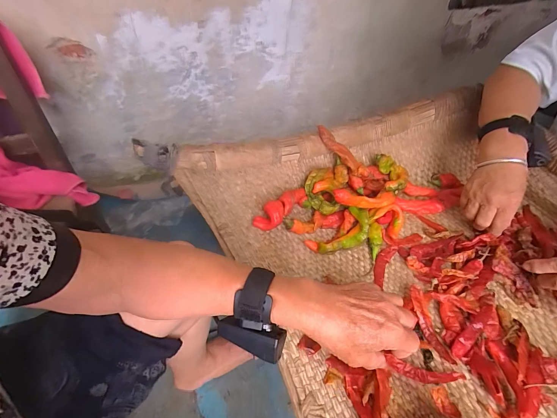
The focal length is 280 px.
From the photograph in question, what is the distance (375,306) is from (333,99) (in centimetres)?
86.6

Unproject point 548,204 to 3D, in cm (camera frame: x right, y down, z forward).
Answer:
(47.7, -0.8, 49.6)

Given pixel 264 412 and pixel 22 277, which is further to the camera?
pixel 264 412

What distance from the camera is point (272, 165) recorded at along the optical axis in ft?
1.55

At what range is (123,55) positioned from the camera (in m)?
0.64

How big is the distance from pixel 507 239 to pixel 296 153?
363 millimetres

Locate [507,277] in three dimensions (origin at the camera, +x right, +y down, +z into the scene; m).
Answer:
(0.327, 0.098, 0.402)

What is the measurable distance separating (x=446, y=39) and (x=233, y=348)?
3.946ft

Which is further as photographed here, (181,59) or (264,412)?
(181,59)

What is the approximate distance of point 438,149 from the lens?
22.12 inches

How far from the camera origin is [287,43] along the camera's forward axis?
74.2 cm

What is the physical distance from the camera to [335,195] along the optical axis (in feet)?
1.40

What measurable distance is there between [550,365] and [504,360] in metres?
0.04

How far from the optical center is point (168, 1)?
0.60 m

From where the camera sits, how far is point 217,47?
712mm

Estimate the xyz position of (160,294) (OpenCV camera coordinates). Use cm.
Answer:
(-10.6, 7.8, 25.4)

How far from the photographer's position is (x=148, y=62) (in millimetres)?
682

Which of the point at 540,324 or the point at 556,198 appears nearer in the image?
the point at 540,324

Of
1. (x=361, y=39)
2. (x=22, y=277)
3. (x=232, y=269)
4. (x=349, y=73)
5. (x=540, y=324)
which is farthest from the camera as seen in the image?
(x=349, y=73)

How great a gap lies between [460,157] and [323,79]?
0.50 metres

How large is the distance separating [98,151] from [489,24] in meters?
1.38

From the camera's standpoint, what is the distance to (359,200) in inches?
17.27

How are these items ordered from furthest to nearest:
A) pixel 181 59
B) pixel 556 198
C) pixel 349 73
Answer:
pixel 349 73, pixel 181 59, pixel 556 198
